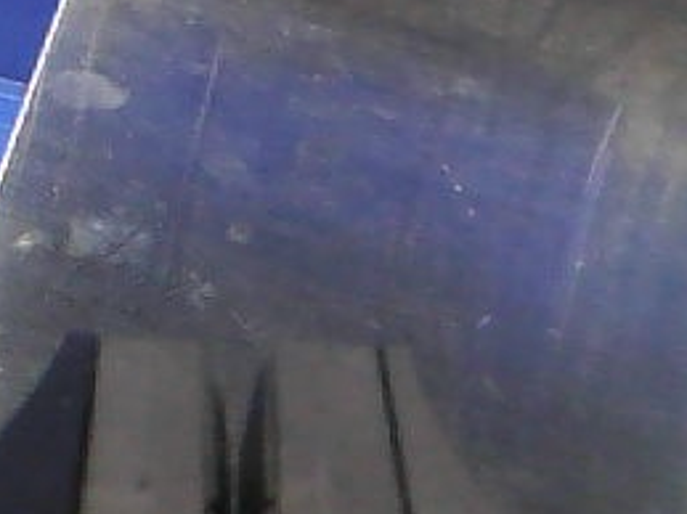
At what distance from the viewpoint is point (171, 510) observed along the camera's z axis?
9.3 centimetres

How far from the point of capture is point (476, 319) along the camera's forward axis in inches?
15.29

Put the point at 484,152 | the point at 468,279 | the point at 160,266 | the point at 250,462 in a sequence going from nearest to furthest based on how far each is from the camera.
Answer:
the point at 250,462
the point at 160,266
the point at 468,279
the point at 484,152

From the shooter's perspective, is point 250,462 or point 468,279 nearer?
point 250,462

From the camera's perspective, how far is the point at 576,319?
399 mm

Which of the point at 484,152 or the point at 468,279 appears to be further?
the point at 484,152

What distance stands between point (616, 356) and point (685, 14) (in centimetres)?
18.2

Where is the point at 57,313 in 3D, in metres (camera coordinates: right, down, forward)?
(-0.076, 0.016, 0.348)

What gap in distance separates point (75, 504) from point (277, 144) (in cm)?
32.6

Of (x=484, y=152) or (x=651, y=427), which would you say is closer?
(x=651, y=427)

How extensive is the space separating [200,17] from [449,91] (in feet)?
0.292

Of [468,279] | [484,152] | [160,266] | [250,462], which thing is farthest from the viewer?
[484,152]

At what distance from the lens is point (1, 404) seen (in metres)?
0.327

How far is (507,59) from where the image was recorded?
0.474m

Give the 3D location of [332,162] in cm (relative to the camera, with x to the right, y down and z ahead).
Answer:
(-0.3, -2.9, 41.5)

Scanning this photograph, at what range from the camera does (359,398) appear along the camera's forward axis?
0.350ft

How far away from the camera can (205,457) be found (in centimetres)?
9.9

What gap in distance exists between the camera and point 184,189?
0.390 metres

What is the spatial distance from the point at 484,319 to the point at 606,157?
0.311ft

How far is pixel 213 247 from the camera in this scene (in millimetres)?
378

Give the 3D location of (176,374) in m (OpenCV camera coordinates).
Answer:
(-0.013, 0.010, 0.107)

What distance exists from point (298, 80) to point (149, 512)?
0.352m

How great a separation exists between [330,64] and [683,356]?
144 mm
